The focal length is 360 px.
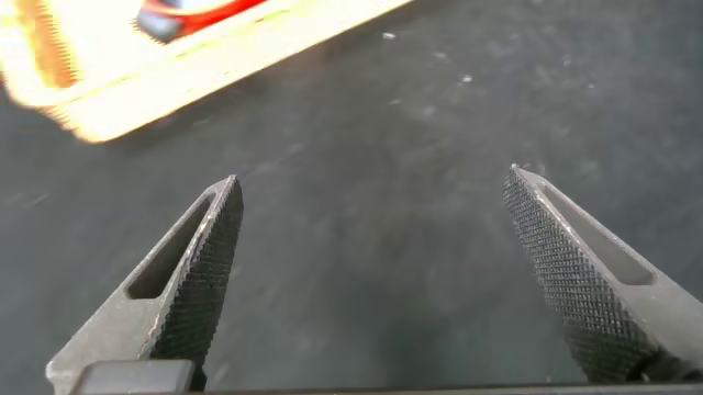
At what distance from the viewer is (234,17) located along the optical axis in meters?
0.29

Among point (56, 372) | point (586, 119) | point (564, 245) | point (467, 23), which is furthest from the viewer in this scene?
point (467, 23)

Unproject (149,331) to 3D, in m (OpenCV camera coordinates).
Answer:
(-0.038, 0.027, 0.069)

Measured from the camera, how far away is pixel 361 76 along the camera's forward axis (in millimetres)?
351

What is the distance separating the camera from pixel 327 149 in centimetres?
32.9

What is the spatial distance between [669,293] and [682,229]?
12.43 inches

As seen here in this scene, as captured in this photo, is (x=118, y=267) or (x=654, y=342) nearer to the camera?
(x=654, y=342)

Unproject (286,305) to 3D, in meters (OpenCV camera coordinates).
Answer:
(-0.048, 0.090, 0.291)

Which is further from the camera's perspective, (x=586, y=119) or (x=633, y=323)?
(x=586, y=119)

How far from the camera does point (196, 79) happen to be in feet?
1.06

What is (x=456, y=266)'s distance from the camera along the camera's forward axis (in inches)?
11.62

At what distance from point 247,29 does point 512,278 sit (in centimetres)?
30.4

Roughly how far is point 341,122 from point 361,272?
0.462 feet

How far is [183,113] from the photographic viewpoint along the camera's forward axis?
345 millimetres

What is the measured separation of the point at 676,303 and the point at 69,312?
38.1 centimetres

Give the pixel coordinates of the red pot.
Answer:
[209, 13]

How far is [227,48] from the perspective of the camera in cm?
31.0

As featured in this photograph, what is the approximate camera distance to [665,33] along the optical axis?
0.36 metres
